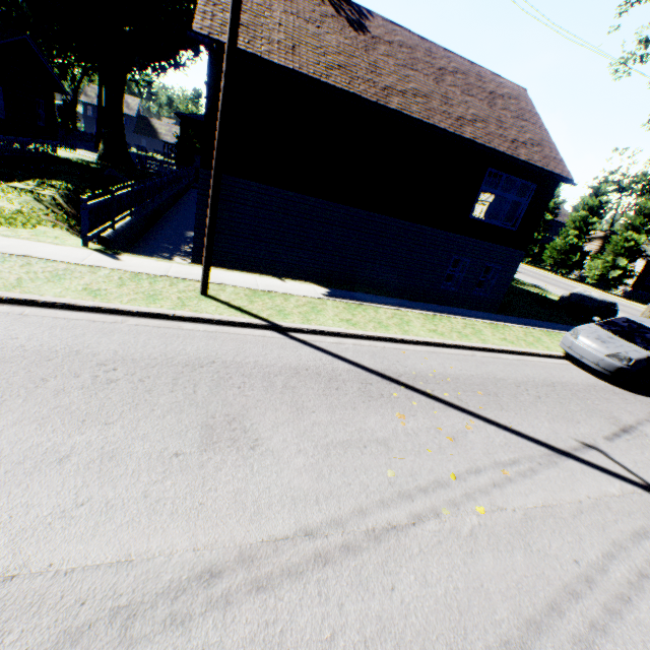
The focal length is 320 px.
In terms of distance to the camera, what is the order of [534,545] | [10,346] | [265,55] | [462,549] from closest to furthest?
[462,549], [534,545], [10,346], [265,55]

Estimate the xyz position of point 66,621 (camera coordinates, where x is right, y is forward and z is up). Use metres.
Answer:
(-1.69, 2.13, -1.94)

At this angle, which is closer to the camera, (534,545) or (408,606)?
(408,606)

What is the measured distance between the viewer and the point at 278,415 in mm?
4453

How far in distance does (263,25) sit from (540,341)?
1381 cm

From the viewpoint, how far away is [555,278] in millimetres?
37031

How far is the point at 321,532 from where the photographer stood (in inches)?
122

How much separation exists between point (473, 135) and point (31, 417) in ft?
51.2

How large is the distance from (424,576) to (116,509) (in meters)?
2.81

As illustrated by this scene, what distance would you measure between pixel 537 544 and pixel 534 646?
1.12m

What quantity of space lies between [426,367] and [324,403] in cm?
307

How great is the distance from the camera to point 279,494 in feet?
11.0

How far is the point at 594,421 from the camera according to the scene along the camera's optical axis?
667 centimetres

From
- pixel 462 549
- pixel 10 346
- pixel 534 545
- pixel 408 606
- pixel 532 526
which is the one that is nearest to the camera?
pixel 408 606

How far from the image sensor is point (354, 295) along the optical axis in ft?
34.2

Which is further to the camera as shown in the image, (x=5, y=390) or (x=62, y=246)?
(x=62, y=246)

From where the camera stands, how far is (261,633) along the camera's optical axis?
232 centimetres

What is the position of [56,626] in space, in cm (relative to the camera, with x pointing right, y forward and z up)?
(-173, 209, -194)

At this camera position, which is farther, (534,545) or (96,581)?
(534,545)

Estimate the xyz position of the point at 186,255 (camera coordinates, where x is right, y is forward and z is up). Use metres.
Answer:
(-5.79, 13.56, 2.90)

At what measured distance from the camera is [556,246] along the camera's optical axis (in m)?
41.7

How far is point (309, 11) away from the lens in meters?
12.2

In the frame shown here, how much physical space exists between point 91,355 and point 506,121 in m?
18.2
